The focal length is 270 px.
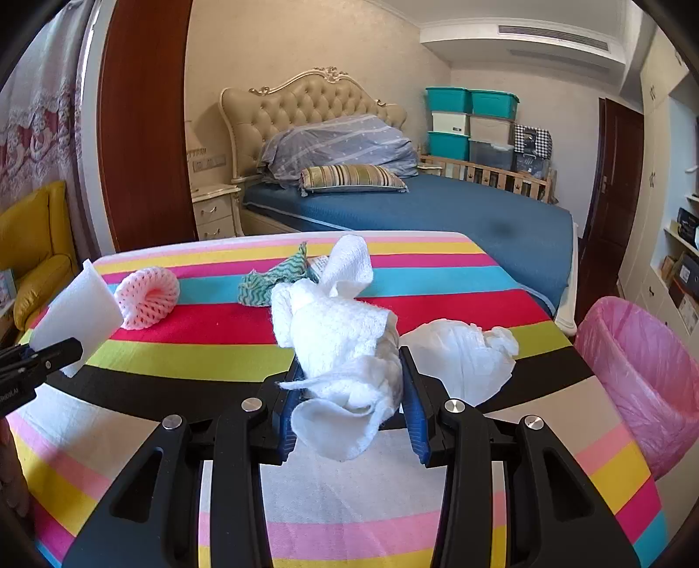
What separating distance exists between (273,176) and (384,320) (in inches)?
67.20

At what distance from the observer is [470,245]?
16.72 inches

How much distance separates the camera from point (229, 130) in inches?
61.20

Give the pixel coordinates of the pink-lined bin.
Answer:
(642, 376)

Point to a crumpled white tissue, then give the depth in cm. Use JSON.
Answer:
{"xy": [345, 345], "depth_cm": 9.8}

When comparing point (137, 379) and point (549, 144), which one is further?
point (549, 144)

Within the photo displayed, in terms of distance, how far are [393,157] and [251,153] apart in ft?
3.559

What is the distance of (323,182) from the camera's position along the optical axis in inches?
51.13

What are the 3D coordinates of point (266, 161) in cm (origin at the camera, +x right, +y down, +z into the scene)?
(-55.2, -81.8, 153.7)

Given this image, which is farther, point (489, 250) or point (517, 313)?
point (489, 250)

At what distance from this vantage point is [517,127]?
222.4 centimetres

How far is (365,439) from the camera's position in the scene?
0.085 m

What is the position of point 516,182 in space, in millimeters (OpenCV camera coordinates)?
(1868, -1220, 2499)

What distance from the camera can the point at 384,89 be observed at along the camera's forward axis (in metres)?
2.409

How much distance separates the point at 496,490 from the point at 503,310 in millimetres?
202

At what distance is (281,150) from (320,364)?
173.1 cm

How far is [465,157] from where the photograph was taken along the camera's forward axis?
2889mm

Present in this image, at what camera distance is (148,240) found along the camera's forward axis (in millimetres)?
610

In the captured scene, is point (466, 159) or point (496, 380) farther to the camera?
point (466, 159)
